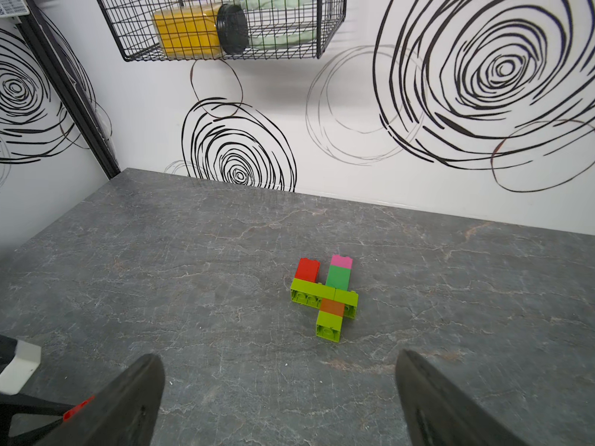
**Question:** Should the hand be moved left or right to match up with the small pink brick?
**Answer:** Right.

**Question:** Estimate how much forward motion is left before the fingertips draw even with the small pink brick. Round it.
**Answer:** 0.26 m.

